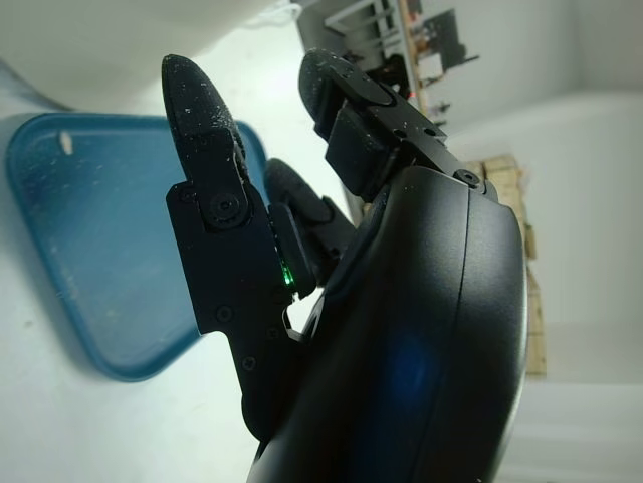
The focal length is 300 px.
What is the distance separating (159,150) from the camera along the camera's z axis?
0.786 ft

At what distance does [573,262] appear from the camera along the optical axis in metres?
2.928

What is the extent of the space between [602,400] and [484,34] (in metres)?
3.911

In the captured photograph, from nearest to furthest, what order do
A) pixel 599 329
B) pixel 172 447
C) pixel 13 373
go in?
1. pixel 13 373
2. pixel 172 447
3. pixel 599 329

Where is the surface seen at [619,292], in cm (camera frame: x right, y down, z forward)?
(292.7, 51.8, 280.3)

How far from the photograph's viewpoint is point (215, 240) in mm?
77

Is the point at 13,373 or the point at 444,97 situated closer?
the point at 13,373

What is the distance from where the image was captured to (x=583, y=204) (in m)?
2.909

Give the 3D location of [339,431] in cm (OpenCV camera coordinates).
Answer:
(0.5, 3.4, 5.2)

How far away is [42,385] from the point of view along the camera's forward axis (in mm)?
162

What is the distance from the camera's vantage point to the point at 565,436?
2.678m

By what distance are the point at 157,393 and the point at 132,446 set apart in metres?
0.033

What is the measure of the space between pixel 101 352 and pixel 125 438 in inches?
2.44

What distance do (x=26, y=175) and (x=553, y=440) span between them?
156.61 inches

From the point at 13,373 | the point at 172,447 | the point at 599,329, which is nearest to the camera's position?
the point at 13,373

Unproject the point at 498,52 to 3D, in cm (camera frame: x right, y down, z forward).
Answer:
(213.1, -210.7, 340.6)

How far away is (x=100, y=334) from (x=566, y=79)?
4555 millimetres

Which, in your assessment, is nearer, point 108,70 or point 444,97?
point 108,70

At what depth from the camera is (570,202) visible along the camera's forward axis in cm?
294.5

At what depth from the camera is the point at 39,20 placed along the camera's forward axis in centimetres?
13.7

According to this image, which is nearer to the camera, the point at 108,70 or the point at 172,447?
the point at 108,70

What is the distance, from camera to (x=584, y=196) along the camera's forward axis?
2.909m

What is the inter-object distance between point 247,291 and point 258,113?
1.175ft
